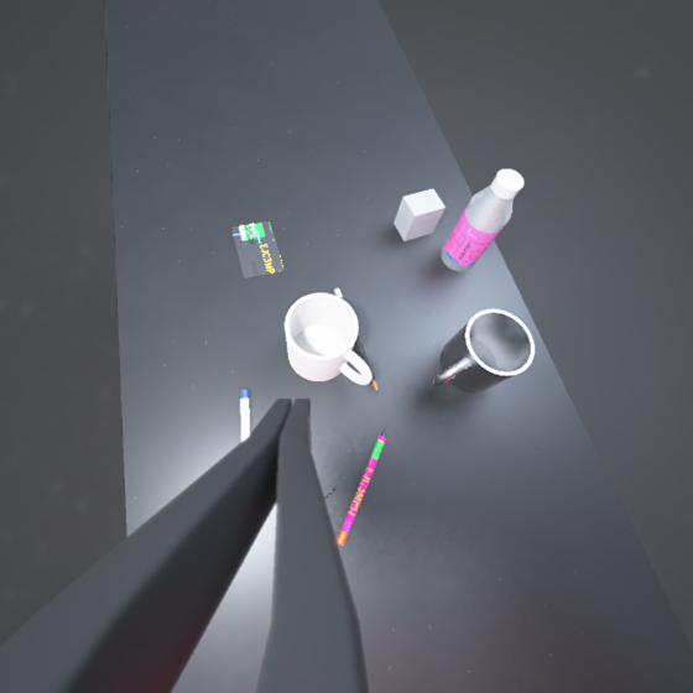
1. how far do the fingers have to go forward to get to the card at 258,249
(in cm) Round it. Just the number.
39
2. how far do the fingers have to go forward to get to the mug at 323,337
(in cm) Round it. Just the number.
33
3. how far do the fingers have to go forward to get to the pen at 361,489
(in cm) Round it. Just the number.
23
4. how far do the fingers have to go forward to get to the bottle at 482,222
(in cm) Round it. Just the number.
33
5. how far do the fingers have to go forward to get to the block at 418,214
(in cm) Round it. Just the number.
38
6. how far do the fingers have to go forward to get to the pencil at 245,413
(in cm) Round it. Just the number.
26
